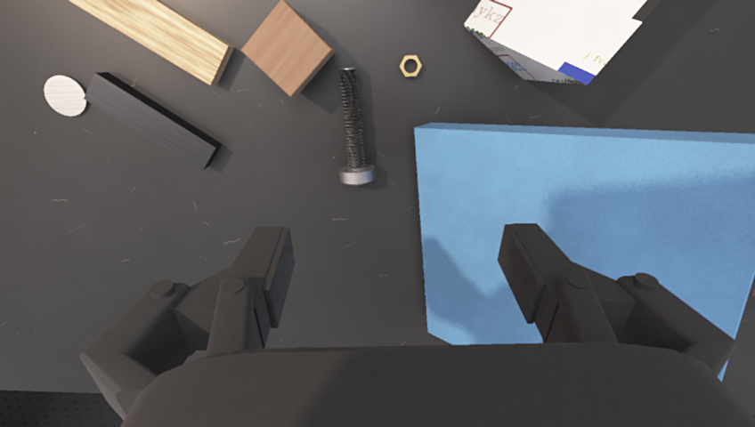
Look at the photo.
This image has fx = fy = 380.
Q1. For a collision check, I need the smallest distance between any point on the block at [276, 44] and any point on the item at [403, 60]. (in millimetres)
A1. 33 millimeters

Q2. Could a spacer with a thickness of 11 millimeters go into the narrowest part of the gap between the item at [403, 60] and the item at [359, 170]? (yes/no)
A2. Yes

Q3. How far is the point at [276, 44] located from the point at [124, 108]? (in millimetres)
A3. 87 millimeters

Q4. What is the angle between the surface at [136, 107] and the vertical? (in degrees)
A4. 90°

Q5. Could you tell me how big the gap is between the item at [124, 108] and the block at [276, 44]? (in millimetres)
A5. 49 millimeters

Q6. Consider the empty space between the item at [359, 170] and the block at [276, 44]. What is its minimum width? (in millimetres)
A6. 7 millimeters

